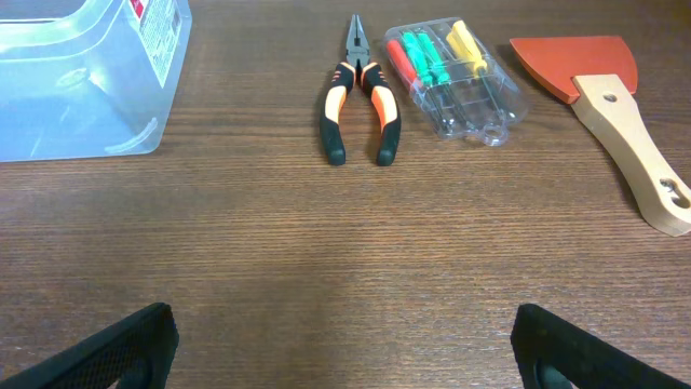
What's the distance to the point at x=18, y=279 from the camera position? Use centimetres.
Looks like 19 centimetres.
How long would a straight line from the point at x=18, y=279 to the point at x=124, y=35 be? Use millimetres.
Close to 150 millimetres.
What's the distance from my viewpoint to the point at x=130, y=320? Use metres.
It's roughly 0.08 metres from the lens.
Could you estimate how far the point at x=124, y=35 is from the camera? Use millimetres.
Roughly 204 millimetres.
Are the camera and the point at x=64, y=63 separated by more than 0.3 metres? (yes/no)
No.
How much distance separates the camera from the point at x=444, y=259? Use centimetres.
Maybe 20 centimetres.
